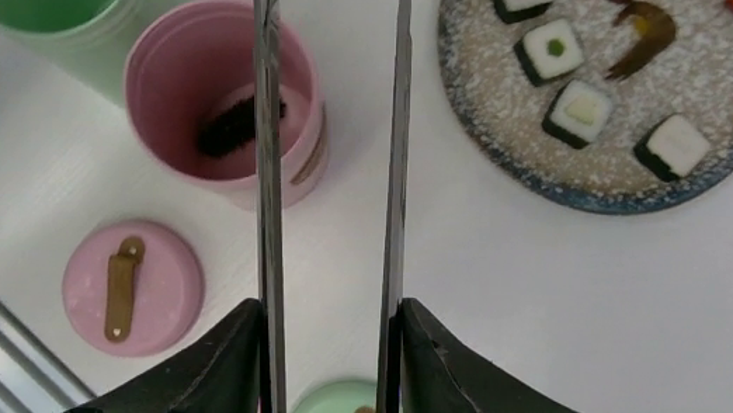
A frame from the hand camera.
Pushing the food near (673, 149) from its right side in the image, would it travel toward the edge or the middle of the photo? Answer: the middle
Shifting the gripper to the camera's left: is that moving closer to the food near (673, 149)? Answer: no
